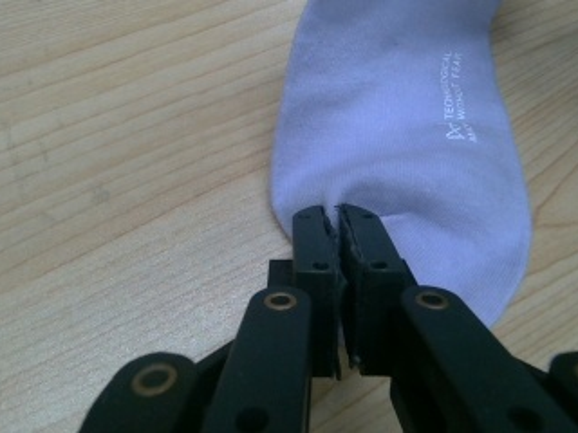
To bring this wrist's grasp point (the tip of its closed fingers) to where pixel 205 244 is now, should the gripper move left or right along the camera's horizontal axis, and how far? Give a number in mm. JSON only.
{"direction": "left", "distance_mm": 35}

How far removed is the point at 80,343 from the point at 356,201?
0.267ft

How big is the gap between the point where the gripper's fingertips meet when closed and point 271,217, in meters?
0.016

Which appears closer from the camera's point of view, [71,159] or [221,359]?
[221,359]

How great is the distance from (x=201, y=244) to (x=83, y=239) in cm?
3.4

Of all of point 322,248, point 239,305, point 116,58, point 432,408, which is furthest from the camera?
point 116,58

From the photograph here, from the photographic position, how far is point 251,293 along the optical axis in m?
0.110

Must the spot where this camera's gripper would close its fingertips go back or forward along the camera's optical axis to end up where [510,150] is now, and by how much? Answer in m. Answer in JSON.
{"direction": "forward", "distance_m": 0.018}

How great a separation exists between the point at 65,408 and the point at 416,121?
0.398 ft

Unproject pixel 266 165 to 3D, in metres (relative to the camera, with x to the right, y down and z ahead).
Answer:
(-0.007, -0.016, 0.122)

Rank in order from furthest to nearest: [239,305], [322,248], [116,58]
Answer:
1. [116,58]
2. [239,305]
3. [322,248]

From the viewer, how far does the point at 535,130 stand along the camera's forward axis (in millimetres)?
136

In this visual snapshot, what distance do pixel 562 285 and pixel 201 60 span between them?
139 mm

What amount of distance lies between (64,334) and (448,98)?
0.130 meters

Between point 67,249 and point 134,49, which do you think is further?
point 134,49

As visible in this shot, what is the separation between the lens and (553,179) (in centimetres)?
12.8

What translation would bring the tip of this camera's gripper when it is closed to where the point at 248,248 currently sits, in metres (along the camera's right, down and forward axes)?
(-0.022, 0.007, 0.004)

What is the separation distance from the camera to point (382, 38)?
4.88 inches

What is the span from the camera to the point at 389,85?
121 mm

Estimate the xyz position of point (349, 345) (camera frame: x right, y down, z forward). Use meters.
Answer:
(0.013, 0.027, 0.081)

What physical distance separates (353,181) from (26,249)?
0.095m

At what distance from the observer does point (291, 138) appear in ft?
0.361

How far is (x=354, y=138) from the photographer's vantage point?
11.0 centimetres

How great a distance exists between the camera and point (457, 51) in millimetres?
131

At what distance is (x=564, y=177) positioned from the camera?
0.129 metres

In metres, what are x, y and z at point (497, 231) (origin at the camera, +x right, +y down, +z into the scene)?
(0.052, 0.004, 0.098)

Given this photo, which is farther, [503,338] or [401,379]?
[503,338]
